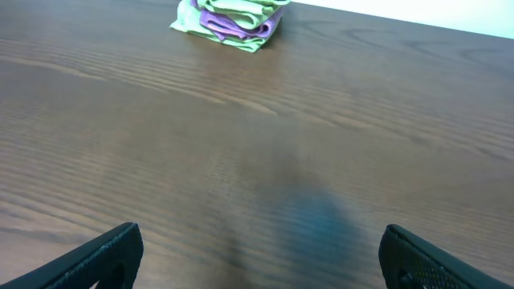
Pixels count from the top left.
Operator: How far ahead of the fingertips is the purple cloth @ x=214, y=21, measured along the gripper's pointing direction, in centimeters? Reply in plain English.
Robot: In the gripper's forward direction, the gap from the tips to the purple cloth @ x=214, y=21 measures 34.2 centimeters.
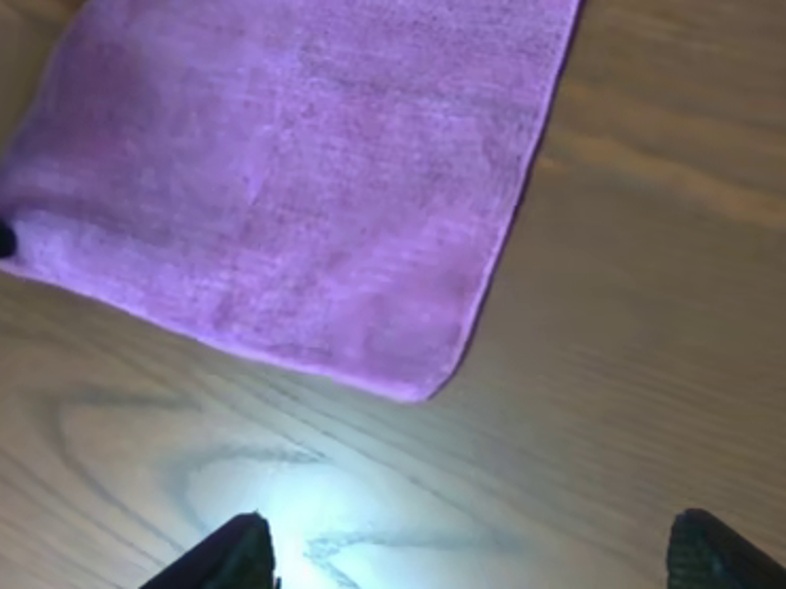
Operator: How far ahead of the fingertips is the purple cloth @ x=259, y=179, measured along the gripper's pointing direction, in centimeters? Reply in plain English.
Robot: In the gripper's forward direction, the gap from the tips to the purple cloth @ x=259, y=179 measures 30.5 centimeters.
